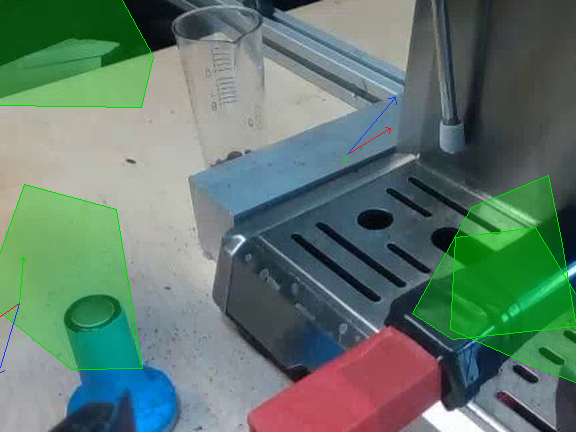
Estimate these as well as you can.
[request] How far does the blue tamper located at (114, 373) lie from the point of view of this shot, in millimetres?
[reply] The camera is 361 millimetres from the blue tamper located at (114, 373).
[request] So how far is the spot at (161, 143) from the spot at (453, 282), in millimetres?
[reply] Estimated: 421 millimetres.
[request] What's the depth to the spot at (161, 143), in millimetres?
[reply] 612 millimetres from the camera.
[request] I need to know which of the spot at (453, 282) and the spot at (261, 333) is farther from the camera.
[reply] Farther: the spot at (261, 333)
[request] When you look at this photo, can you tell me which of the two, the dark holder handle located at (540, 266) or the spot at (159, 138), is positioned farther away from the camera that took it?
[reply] That would be the spot at (159, 138).
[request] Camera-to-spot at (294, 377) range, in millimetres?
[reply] 407 millimetres.
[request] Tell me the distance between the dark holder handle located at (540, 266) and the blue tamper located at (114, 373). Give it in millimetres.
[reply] About 209 millimetres.
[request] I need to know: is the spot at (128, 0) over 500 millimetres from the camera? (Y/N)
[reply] Y
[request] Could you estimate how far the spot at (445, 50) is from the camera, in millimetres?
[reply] Depth: 404 millimetres.
